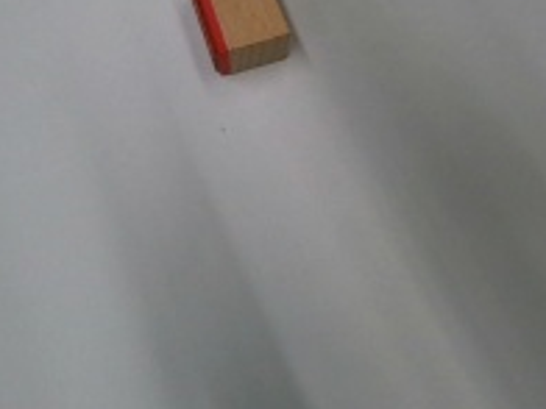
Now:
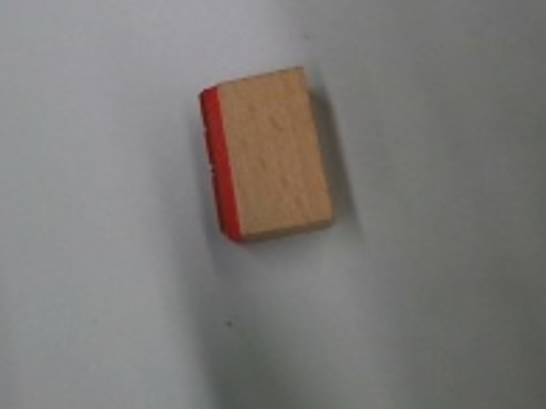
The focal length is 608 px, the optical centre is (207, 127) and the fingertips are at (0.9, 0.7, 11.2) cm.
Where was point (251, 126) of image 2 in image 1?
out of view
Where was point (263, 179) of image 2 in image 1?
[238, 16]
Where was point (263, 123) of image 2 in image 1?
out of view
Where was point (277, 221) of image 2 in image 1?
[251, 39]
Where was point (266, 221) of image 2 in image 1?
[244, 39]
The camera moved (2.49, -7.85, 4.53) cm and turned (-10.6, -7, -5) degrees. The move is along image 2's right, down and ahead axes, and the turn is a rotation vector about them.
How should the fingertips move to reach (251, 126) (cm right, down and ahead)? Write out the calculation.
Same point in image 1: out of view, so can't triangulate
Estimated depth ≈ 13.6 cm
Right of the camera = (x - centre x) × depth / focal length = (251 - 207) × 13.6 / 608 = 1.0 cm
Down from the camera = (y - centre y) × depth / focal length = (126 - 127) × 13.6 / 608 = 0.0 cm
From the fingertips = (right, down, depth) - fingertips = (1.0, 0.0, 13.6) - (0.9, 0.7, 11.2) = (0.1, -0.7, 2.4) cm
If I closed now, would that point be between the fingertips? no
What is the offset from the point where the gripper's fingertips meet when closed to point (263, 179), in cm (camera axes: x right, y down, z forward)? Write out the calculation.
Same point in image 1: (238, 16)
Lens distortion: small
With the camera's turn undone = (238, 16) rotated by (10.6, 7, 5) degrees = (333, -102)
Shift in y = -102 - 179 = -281 px
Pixels from centre = -102 - 127 = -229 px
Depth = (focal length × move down - pixels from centre × move ahead) / shift = (608 × (-7.85) - (-229) × 4.53) / (-281) = (-4772.8 - (-1037.37)) / (-281) = -3735.43 / (-281) = 13.3 cm
Right of the camera = (x - centre x) × depth / focal length = (263 - 207) × 13.3 / 608 = 1.2 cm
Down from the camera = (y - centre y) × depth / focal length = (179 - 127) × 13.3 / 608 = 1.1 cm
From the fingertips = (right, down, depth) - fingertips = (1.2, 1.1, 13.3) - (0.9, 0.7, 11.2) = (0.3, 0.4, 2.1) cm
If I closed now, would that point be between the fingertips? no
